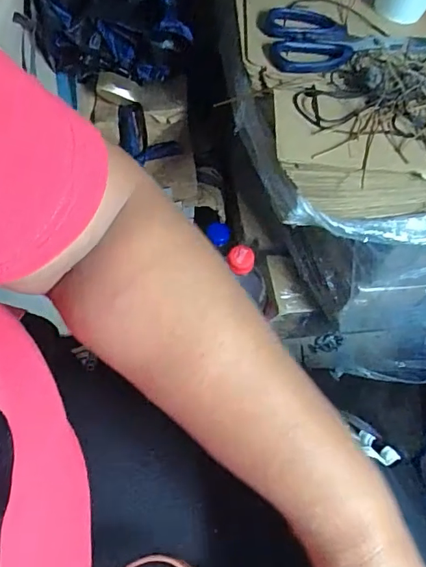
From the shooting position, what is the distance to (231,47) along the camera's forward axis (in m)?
0.47

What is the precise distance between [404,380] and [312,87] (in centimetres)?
33.6

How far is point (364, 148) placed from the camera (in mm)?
396

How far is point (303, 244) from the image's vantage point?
605 millimetres

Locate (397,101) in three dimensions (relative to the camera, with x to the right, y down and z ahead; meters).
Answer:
(0.162, -0.161, 0.415)

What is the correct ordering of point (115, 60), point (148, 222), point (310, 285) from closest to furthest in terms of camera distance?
point (148, 222)
point (115, 60)
point (310, 285)

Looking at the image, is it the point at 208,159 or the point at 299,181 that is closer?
the point at 299,181

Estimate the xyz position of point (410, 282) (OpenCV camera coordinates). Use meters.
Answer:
(0.202, -0.002, 0.496)

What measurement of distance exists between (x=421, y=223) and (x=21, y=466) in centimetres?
37.2

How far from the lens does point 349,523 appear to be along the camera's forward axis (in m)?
0.21

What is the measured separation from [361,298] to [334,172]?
0.19 meters

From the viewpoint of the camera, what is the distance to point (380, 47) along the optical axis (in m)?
0.45

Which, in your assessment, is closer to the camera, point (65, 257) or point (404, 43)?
point (65, 257)

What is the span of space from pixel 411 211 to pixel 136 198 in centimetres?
29.2

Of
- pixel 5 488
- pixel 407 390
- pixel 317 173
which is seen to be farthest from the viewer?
pixel 407 390

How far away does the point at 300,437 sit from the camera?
8.53 inches

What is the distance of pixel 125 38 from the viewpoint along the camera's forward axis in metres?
0.51

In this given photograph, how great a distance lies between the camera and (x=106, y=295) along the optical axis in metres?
0.23

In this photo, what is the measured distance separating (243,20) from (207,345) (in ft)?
1.28

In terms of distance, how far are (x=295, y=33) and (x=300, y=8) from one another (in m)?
0.04

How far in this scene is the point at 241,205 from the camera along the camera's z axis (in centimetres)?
64.9

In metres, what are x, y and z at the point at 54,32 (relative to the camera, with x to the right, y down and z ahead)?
(-0.172, -0.272, 0.482)

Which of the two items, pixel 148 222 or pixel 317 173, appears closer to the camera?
pixel 148 222
